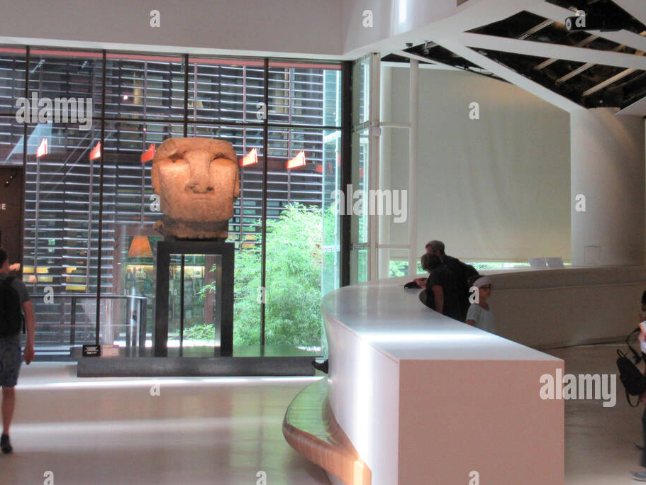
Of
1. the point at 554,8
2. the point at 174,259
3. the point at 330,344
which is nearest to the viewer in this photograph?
the point at 330,344

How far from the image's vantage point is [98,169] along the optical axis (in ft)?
53.6

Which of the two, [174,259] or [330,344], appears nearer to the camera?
[330,344]

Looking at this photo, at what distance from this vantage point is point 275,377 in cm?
1295

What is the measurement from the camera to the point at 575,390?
10150 millimetres

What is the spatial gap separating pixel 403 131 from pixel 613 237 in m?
5.32

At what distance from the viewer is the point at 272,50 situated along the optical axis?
16126 mm

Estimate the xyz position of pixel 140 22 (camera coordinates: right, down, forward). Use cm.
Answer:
(-324, -391, 1566)

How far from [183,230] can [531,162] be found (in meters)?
9.60

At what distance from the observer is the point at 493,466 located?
4.04 meters

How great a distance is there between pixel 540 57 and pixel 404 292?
7.84m

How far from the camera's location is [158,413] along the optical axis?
31.9ft

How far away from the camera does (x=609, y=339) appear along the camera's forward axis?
47.3 ft

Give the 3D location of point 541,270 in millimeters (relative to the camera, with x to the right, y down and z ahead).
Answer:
(3391, 436, 13390)

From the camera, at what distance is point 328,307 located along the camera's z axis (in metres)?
7.21

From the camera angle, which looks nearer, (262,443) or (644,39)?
(262,443)

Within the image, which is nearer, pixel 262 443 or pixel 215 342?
pixel 262 443

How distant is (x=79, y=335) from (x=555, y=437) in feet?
43.8

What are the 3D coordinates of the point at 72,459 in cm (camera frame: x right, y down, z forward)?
(-209, 182, 744)

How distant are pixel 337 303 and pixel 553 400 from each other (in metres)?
3.46

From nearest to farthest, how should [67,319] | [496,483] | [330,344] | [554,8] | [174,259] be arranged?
[496,483] < [330,344] < [554,8] < [174,259] < [67,319]

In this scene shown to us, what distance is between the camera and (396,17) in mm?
13872

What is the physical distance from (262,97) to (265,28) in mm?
1511
